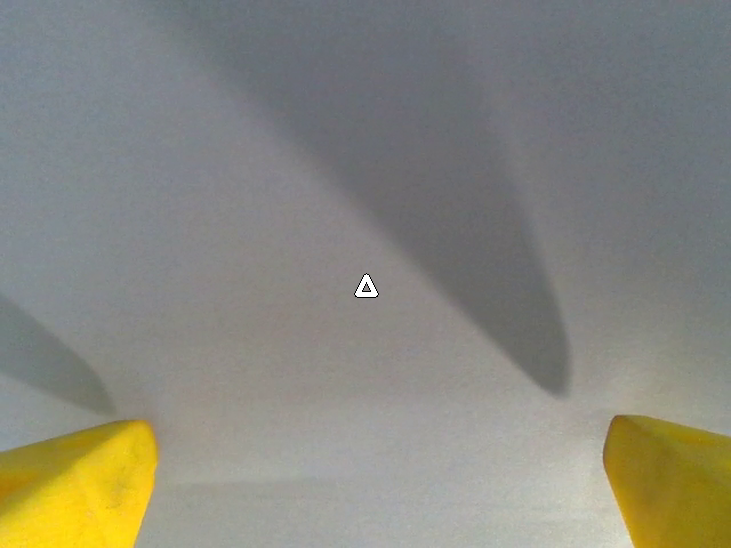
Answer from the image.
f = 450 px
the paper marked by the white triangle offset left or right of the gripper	2 millimeters to the left.
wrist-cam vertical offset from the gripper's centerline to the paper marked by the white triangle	34 millimeters up.
